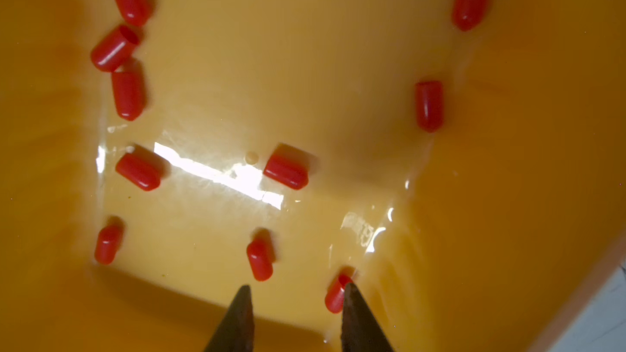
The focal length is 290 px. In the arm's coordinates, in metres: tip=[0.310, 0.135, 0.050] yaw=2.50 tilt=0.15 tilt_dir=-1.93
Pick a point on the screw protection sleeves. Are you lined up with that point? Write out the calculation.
Screw protection sleeves: pixel (286, 173)
Spot straight below the gripper: (301, 224)
Offset right in the picture ≈ -0.007 m
Offset up in the picture ≈ 0.026 m
Picture right, in the arm's axes = (cos(yaw), sin(yaw)) = (cos(2.50), sin(2.50)) = (-0.801, 0.598)
Picture up, in the arm's axes = (-sin(yaw), cos(yaw)) = (-0.598, -0.801)
Move = offset right × picture right + offset up × picture up = -0.007 × (-0.801, 0.598) + 0.026 × (-0.598, -0.801) = (-0.010, -0.025) m
New position = tip + move = (0.310, 0.135) + (-0.010, -0.025) = (0.300, 0.110) m
Distance to move = √((-0.010)² + (-0.025)²) = 0.027 m
Lined up (within 0.02 m)? 0.027 ≥ 0.02, so no
